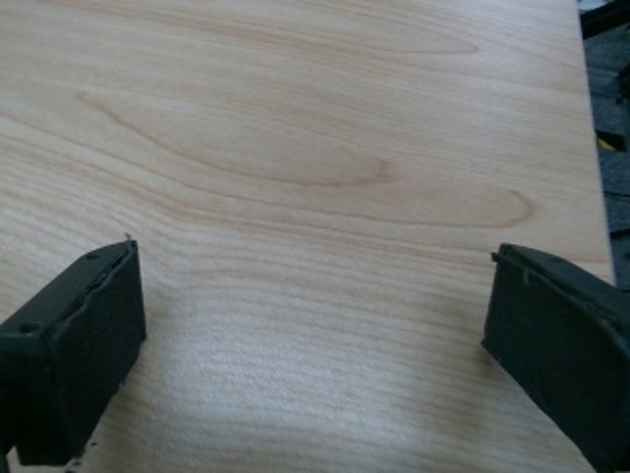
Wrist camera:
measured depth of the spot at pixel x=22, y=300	9.9cm
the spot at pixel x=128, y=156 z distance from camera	12.0cm
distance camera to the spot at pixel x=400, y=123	13.9cm
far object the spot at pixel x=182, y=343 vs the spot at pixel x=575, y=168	the spot at pixel x=575, y=168
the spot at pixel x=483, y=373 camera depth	10.7cm
